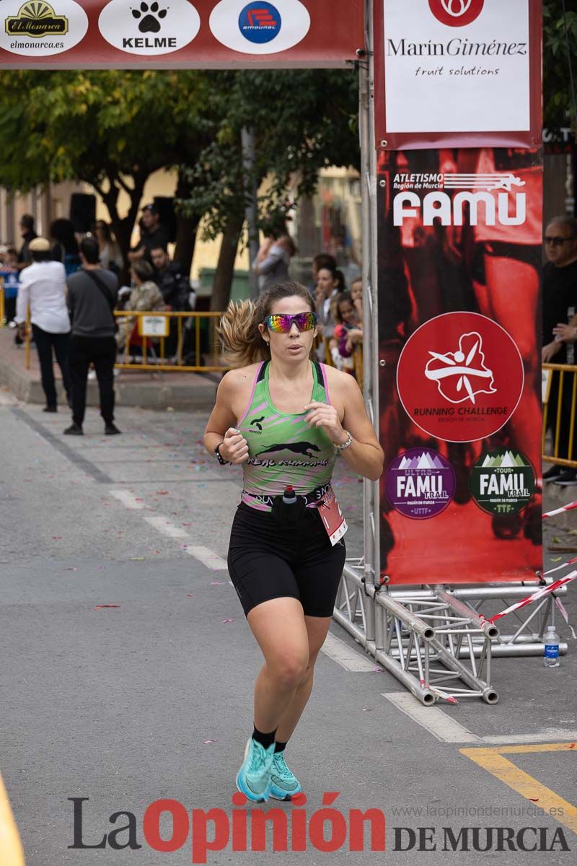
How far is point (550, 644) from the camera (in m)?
7.066
